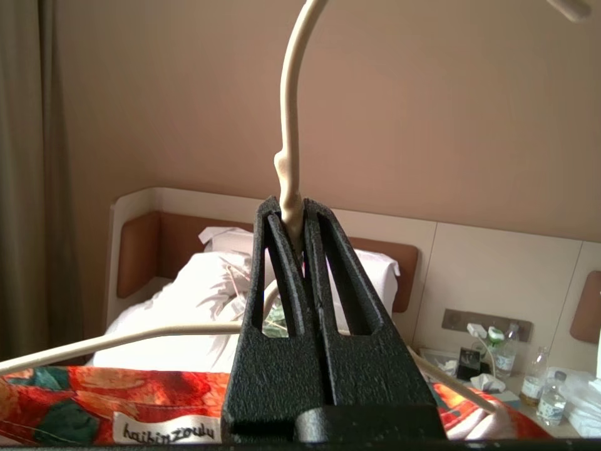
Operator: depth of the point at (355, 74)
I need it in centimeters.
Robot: The point at (355, 74) sits about 152.7 cm away.
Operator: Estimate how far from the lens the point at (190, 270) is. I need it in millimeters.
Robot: Close to 1199 mm.
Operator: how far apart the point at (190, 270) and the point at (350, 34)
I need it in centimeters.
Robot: It comes to 102.8 cm.
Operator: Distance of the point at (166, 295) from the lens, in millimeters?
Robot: About 1207 mm from the camera.
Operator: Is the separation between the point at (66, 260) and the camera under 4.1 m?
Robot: Yes
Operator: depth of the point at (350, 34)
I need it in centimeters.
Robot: 149.5 cm.
